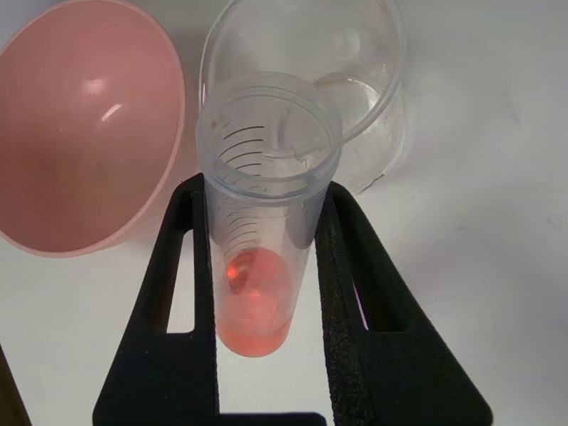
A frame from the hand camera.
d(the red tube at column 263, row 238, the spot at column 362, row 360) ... 4.4 cm
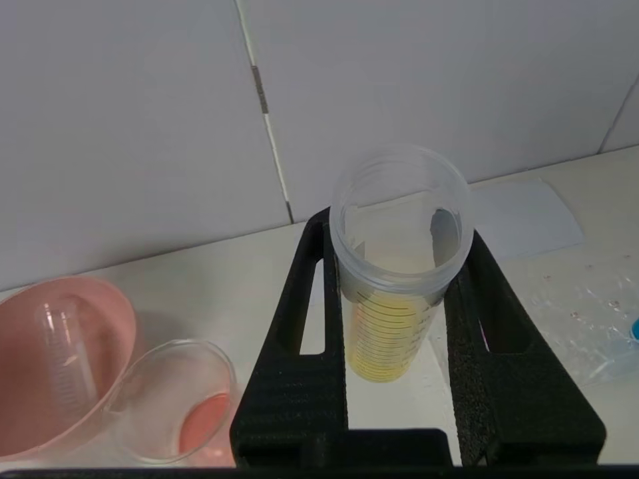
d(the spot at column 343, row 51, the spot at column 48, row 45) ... 21.5 cm
